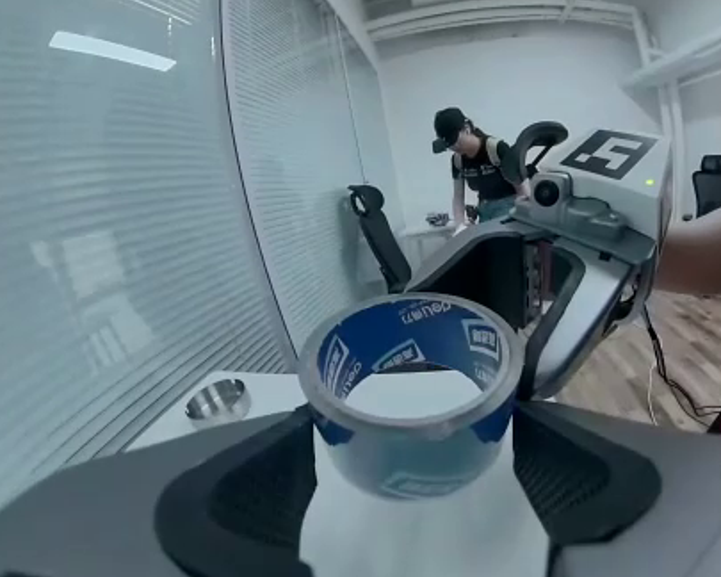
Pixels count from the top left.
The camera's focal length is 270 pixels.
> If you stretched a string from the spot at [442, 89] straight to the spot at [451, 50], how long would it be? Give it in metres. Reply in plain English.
Roughly 0.45m.
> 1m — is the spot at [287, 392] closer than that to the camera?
yes
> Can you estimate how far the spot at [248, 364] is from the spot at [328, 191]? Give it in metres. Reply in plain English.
It's about 0.82m.
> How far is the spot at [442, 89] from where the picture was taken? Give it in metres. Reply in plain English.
2.15m from the camera.
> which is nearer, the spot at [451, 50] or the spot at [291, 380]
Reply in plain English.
Should be the spot at [291, 380].
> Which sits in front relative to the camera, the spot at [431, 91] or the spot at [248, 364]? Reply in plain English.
Should be the spot at [248, 364].
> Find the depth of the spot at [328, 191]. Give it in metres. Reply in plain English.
Close to 1.18m.
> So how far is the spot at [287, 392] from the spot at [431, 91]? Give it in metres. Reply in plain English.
Roughly 2.86m.
